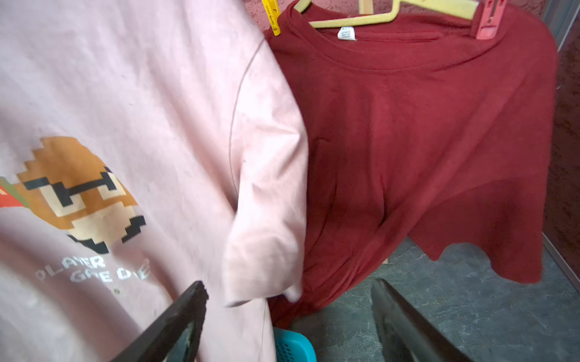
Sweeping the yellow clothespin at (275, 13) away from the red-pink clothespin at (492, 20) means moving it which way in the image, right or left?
Left

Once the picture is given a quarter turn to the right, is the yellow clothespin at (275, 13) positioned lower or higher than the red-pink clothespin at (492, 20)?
Higher

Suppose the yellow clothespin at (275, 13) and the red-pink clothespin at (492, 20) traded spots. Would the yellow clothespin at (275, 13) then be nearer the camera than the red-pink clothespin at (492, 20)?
Yes

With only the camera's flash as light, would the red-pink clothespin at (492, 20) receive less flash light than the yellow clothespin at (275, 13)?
No

